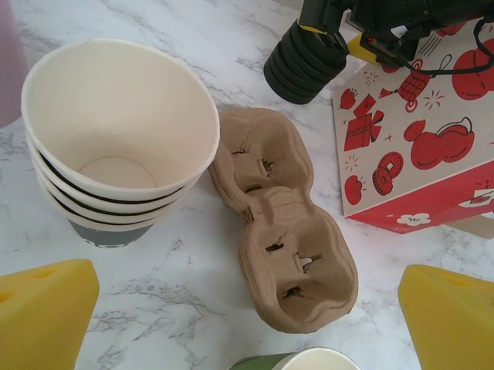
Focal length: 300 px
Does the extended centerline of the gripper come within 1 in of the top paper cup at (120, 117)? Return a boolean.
False
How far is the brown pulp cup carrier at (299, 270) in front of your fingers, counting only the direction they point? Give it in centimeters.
Approximately 15.3 cm
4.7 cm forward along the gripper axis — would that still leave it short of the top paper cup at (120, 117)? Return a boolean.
True
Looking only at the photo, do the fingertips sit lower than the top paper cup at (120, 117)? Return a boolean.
True
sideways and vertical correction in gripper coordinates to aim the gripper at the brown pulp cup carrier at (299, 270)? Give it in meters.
Right by 0.049 m and down by 0.151 m
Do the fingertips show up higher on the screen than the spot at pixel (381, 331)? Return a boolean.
True
